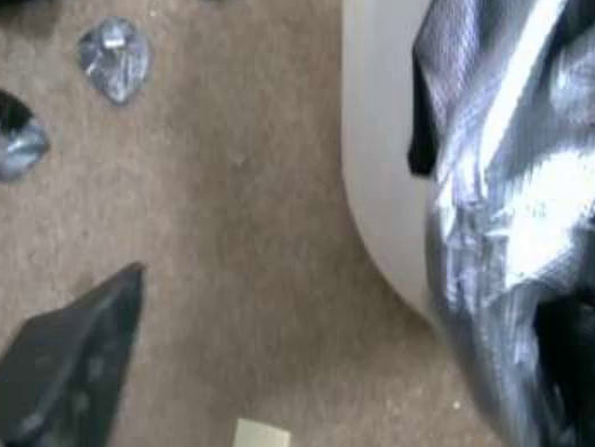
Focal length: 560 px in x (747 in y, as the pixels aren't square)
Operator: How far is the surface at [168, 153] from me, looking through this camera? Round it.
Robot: Maybe 16 in.
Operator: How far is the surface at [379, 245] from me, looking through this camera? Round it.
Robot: Maybe 14 in.
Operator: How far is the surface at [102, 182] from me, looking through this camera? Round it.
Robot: Maybe 16 in.
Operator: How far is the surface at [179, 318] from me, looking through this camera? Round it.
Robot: Maybe 15 in.
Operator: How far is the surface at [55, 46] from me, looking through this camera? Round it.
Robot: Maybe 17 in.
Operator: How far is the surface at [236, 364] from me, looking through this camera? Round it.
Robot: Maybe 15 in.
